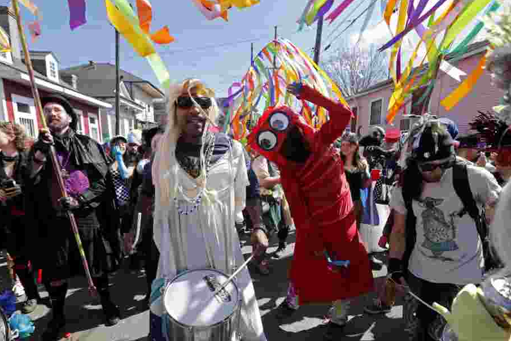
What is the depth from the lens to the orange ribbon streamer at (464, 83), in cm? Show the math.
Edge pixels: (485, 56), (440, 105)
Actual size parallel to the image plane ≈ 35.9 cm
Apparent size = √((485 - 440)² + (105 - 56)²) = 67 px
Focal length ≈ 280 px
Depth = focal length · actual size / apparent size = 280 · 35.9 / 67 = 150.0 cm
